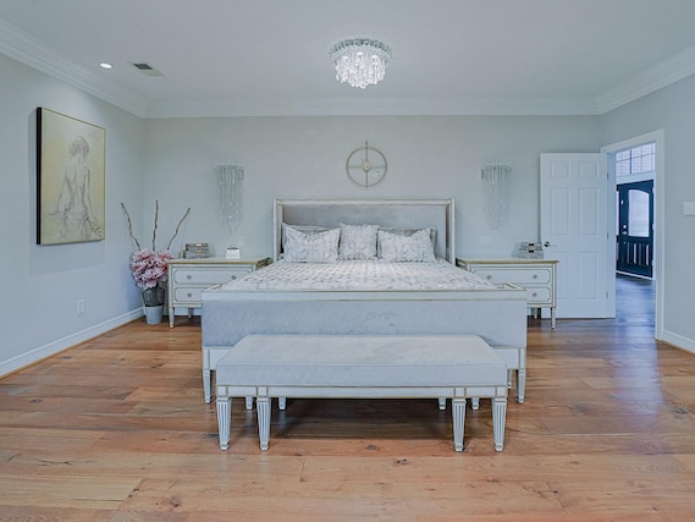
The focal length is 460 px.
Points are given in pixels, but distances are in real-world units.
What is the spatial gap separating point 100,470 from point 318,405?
1.17 meters

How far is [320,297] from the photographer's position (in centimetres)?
278

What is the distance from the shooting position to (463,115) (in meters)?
5.22

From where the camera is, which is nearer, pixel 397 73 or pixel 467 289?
pixel 467 289

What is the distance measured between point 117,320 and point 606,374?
460cm

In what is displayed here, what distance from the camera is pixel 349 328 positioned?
2.76 metres

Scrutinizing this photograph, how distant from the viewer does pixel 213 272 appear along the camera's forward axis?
487 cm

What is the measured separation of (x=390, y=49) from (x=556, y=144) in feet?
8.61

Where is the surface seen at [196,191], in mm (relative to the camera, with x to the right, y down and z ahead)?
(-1764, -812, 5404)

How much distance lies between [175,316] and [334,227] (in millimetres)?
2141

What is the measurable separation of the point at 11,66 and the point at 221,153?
7.15ft

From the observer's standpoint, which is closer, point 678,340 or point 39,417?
point 39,417

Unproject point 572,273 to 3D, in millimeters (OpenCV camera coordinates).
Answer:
(2531, 137, 5129)

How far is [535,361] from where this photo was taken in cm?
360

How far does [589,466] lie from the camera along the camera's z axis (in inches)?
79.2

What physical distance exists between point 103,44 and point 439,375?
355 centimetres

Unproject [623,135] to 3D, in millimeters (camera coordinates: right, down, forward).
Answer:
(2881, -1313, 4743)

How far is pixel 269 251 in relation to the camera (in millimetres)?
5371

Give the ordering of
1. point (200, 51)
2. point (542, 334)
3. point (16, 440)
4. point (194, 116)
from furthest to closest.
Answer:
point (194, 116) → point (542, 334) → point (200, 51) → point (16, 440)

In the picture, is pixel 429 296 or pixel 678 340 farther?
pixel 678 340

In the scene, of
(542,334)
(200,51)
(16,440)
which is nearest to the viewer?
(16,440)

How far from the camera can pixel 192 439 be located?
2337 mm

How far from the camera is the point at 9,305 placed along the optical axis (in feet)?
11.2
